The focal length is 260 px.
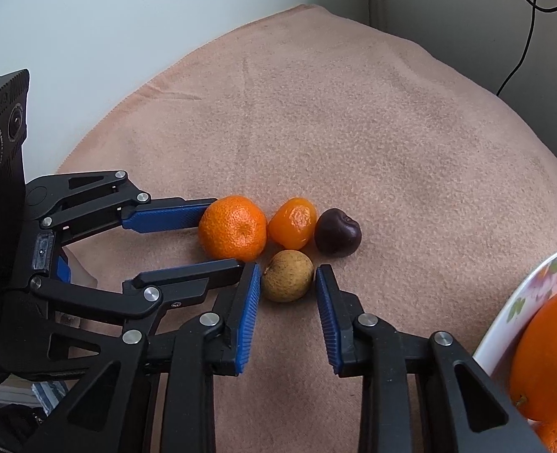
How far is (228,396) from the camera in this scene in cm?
11.2

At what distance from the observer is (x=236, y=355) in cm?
7.0

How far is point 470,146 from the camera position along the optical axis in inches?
5.13

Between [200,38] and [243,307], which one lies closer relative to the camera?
[243,307]

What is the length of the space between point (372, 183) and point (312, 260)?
2.23 inches

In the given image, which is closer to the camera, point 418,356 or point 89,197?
point 418,356

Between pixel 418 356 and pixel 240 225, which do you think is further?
pixel 240 225

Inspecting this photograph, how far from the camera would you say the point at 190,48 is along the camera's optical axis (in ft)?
0.754

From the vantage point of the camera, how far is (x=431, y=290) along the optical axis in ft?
0.364

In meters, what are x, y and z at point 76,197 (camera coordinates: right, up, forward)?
(-0.121, 0.015, 0.117)

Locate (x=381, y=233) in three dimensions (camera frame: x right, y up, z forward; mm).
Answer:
(55, -4, 129)

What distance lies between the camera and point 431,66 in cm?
16.4

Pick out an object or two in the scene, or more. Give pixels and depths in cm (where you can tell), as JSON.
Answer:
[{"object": "floral plate", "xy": [541, 272]}, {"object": "dark cherry", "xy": [338, 232], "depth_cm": 11.9}, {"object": "small brown round fruit", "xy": [287, 275], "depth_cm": 11.5}, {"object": "mandarin", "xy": [233, 233], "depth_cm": 12.3}, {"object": "small glossy orange fruit", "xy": [292, 222], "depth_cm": 12.7}]

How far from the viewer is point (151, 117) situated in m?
0.211

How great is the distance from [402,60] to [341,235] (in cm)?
17.8

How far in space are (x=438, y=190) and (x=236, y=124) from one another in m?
0.149

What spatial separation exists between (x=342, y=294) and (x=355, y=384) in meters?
0.052

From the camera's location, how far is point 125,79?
210mm
